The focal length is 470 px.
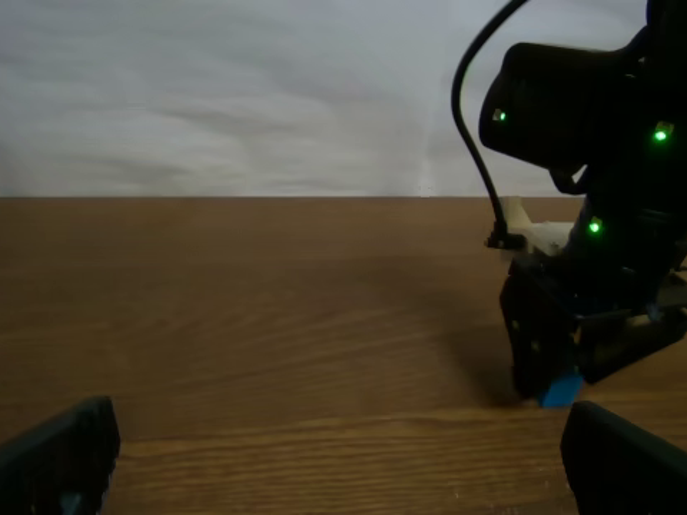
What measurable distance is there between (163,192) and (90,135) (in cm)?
10.9

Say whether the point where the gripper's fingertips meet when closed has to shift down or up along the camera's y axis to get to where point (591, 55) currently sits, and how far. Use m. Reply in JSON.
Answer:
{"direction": "up", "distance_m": 0.143}

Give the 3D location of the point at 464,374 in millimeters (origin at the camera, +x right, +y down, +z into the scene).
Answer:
(97, 93, 372)

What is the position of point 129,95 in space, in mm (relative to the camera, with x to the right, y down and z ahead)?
(-255, -193, 545)

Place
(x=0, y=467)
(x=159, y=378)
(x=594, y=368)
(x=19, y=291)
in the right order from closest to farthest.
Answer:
(x=0, y=467) → (x=594, y=368) → (x=159, y=378) → (x=19, y=291)

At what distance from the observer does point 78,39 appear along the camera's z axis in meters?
0.51

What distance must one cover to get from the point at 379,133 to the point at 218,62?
22.4 centimetres

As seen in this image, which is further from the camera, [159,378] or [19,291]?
[19,291]

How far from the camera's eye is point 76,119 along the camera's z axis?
54.6 centimetres

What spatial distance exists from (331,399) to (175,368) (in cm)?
12.1

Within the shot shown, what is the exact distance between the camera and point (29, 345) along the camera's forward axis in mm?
355

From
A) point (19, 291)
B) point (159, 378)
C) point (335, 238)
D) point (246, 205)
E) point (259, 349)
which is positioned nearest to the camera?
point (159, 378)

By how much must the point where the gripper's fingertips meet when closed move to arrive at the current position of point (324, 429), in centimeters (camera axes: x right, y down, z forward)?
(-1.1, 8.1, 21.6)

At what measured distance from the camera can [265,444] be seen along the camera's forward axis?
29.9 cm

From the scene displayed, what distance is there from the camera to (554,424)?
0.33 m

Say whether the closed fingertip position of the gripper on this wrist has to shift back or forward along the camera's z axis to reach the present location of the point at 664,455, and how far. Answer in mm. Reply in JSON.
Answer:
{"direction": "back", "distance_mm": 24}

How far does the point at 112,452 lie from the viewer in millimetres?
97

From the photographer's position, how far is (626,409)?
1.157 ft

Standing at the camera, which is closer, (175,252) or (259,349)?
(259,349)

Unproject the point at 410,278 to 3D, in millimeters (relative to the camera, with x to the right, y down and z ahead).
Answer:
(70, 22, 491)

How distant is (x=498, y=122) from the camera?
275 mm

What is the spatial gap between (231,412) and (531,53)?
0.29 metres

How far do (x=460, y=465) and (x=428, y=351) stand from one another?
108mm

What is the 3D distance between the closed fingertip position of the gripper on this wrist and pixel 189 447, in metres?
0.23

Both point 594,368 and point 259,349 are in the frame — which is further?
point 259,349

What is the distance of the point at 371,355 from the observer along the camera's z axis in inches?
15.01

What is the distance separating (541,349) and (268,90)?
44.4 centimetres
